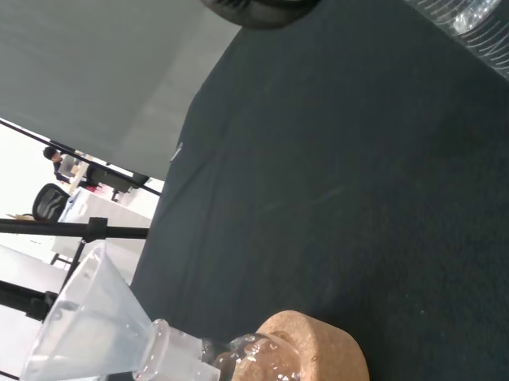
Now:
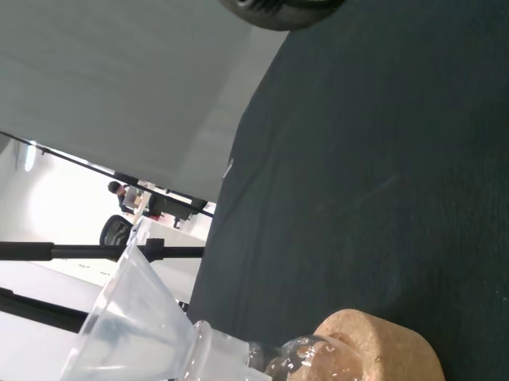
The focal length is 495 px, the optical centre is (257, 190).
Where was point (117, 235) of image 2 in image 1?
[51, 204]
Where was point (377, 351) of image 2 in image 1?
[314, 351]
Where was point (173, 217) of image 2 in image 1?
[112, 188]
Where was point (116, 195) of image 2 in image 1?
[52, 161]
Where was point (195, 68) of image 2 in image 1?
[146, 42]
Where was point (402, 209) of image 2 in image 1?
[342, 220]
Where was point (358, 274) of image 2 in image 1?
[299, 275]
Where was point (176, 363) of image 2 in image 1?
[136, 357]
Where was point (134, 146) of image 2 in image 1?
[76, 116]
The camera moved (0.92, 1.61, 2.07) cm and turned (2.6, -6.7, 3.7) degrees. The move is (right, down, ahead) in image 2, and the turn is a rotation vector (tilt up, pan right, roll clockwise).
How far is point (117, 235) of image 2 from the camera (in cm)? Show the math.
In image 1: (51, 204)
Lens distortion: small
Corrected for the turn = (51, 204) rotated by (-2.6, 6.7, -3.7) degrees = (118, 236)
Parallax in x = 118 - 117 = 1 px, too small to triangulate
Depth by eye: about 333.5 cm
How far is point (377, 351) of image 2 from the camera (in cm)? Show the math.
In image 1: (314, 351)
Lens distortion: small
Corrected for the turn = (314, 351) rotated by (-2.6, 6.7, -3.7) degrees = (387, 374)
Parallax in y = 374 - 351 = 23 px
Pixels from centre = 374 - 190 = 184 px
Depth = (focal length * move down - pixels from centre * move ahead) / parallax = (495 * 1.61 - 184 * 2.07) / 23 = (796.95 - 380.88) / 23 = 416.07 / 23 = 18.1 cm
